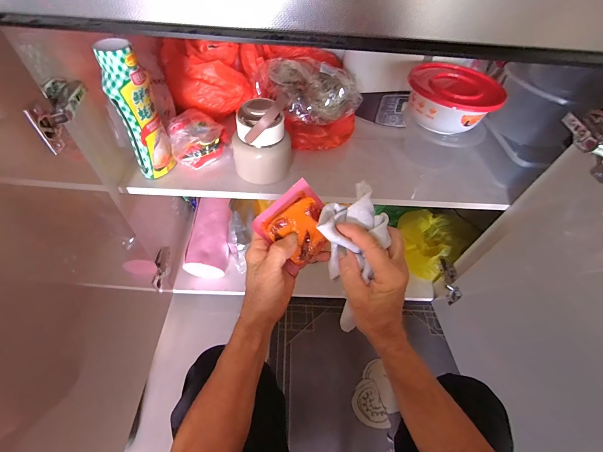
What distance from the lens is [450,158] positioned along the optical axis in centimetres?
59.9

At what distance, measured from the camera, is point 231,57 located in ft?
2.029

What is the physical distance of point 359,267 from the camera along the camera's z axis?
0.980 feet

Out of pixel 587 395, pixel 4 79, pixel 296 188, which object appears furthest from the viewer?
pixel 587 395

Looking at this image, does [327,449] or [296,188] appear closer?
[296,188]

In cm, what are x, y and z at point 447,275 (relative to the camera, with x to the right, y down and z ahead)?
(38.6, 13.3, 76.5)

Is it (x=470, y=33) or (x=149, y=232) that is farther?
(x=149, y=232)

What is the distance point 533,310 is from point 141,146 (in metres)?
1.086

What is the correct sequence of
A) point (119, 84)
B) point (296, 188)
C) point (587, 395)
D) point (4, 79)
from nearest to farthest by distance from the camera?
point (296, 188) → point (119, 84) → point (4, 79) → point (587, 395)

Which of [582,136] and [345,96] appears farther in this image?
[345,96]

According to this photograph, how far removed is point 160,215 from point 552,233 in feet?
4.332

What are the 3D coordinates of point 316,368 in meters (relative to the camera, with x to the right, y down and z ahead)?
(0.040, 0.391, 0.775)

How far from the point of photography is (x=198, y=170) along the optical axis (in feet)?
1.880

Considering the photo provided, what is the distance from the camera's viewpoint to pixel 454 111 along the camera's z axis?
50.0cm

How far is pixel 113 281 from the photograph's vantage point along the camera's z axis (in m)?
0.818

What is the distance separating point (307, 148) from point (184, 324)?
23.86 inches

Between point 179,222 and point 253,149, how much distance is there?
49.1 centimetres

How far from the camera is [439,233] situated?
2.783ft

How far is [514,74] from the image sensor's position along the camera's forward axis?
1.778 feet

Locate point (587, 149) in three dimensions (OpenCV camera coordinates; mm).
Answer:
(421, -113, 433)

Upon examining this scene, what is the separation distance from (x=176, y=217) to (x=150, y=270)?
18.1 cm

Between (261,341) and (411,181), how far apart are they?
0.498m

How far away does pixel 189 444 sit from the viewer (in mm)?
284
